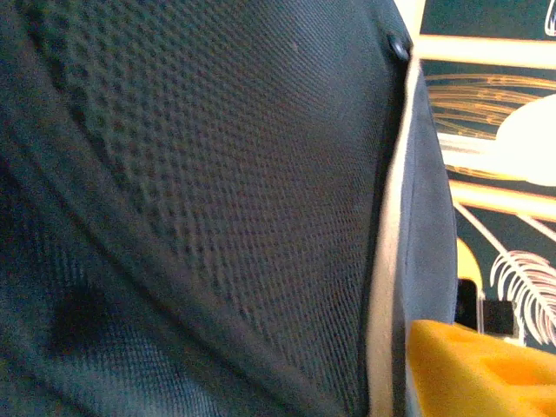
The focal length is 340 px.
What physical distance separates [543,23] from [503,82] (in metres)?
0.110

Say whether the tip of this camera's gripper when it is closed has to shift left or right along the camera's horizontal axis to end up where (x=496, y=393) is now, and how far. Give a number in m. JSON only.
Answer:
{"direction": "right", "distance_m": 0.036}

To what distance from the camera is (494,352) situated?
71mm

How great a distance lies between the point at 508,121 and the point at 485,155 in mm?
102

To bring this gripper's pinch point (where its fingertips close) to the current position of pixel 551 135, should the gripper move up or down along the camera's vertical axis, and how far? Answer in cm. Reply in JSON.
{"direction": "up", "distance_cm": 16.2}

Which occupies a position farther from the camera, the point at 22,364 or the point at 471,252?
the point at 471,252

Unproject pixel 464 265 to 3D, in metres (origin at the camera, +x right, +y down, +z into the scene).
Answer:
(0.355, 0.104, 0.645)

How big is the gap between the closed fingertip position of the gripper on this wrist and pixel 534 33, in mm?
510

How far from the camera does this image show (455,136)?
2.202 ft

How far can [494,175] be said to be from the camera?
67.3 cm

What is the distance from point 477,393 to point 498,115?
0.643 m

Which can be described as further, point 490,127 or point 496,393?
point 490,127

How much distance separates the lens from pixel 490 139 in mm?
643

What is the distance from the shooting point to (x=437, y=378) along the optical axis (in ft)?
0.255

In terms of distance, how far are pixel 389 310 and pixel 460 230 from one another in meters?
0.665

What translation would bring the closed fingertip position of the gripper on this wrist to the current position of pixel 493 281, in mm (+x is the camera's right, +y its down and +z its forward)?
(397, 95, 533)

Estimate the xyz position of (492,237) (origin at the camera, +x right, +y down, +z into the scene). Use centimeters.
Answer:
(40.9, 5.1, 64.6)

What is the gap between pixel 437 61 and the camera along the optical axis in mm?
499

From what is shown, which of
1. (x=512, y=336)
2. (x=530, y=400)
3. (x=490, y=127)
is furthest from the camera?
(x=490, y=127)

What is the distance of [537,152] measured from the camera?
636mm

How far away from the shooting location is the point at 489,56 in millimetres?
464

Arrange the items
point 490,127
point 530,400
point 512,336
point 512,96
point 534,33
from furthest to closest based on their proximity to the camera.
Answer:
point 490,127 > point 512,96 > point 534,33 > point 512,336 > point 530,400

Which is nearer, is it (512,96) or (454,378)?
(454,378)

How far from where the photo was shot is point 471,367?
0.216 ft

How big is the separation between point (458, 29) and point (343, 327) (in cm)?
49.7

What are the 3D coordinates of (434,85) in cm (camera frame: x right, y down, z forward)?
(25.6, -20.2, 55.2)

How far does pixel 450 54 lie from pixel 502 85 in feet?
0.333
